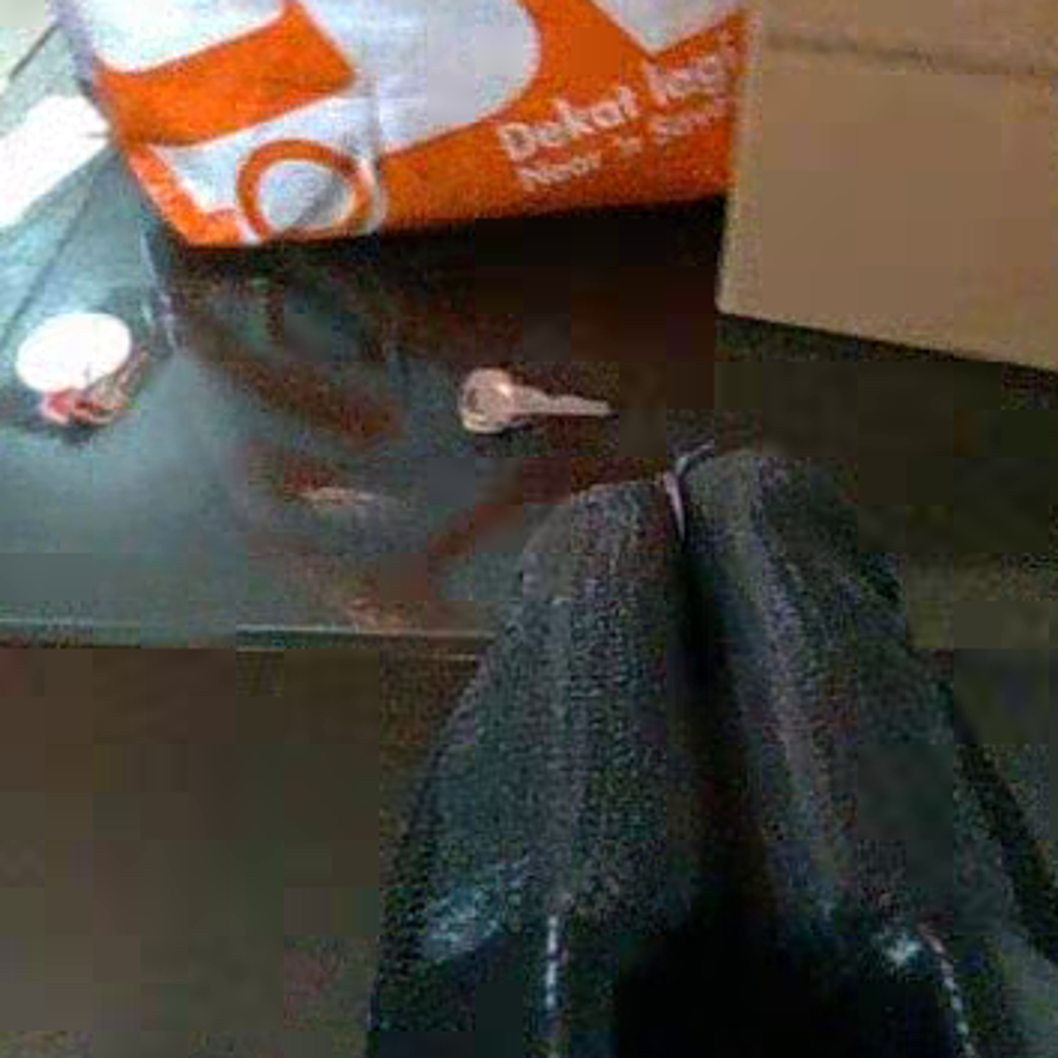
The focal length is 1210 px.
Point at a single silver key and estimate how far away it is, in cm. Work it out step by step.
Position in the image: (530, 401)
Endpoints: (458, 401), (605, 401)
Size in pixels = 605 - 458 = 147 px
True size ≈ 5.4 cm
Distance from the camera = focal length * true size / size in pixels = 1210 * 5.4 / 147 = 44.4 cm
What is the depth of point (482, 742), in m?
0.07
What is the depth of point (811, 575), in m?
0.08
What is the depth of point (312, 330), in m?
0.48
